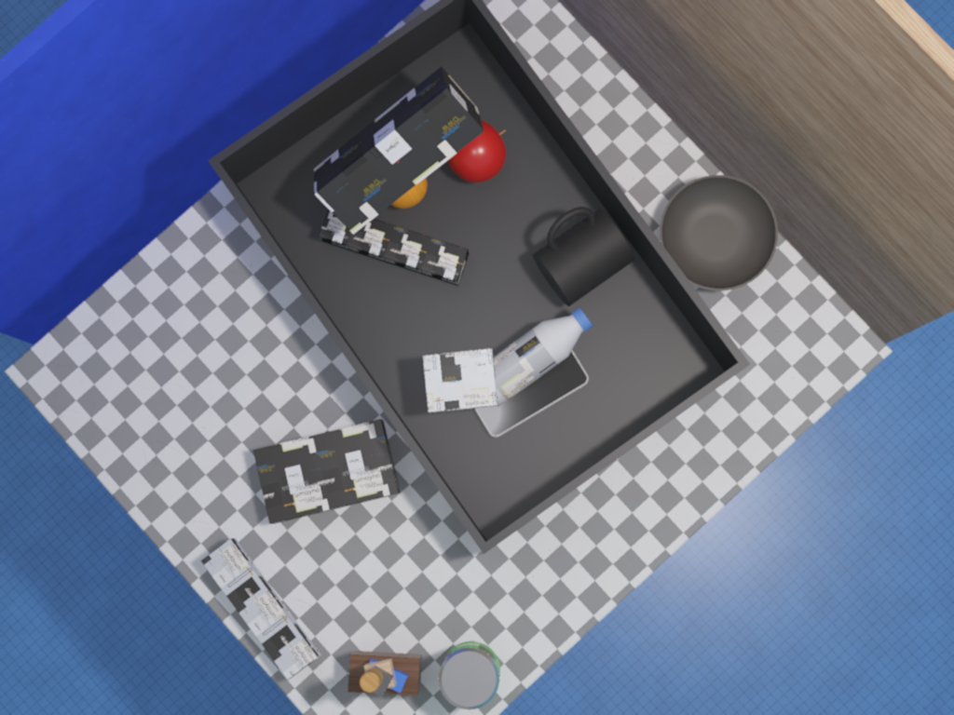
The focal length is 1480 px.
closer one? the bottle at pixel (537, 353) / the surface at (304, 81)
The bottle at pixel (537, 353).

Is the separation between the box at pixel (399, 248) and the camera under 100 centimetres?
No.

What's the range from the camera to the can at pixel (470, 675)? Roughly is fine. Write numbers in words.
One hundred seventy-eight centimetres.

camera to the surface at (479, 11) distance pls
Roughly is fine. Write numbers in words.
One hundred eighty-seven centimetres.

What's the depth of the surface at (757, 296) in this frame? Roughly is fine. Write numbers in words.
One hundred ninety-four centimetres.

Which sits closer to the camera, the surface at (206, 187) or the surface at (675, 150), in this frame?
The surface at (675, 150).

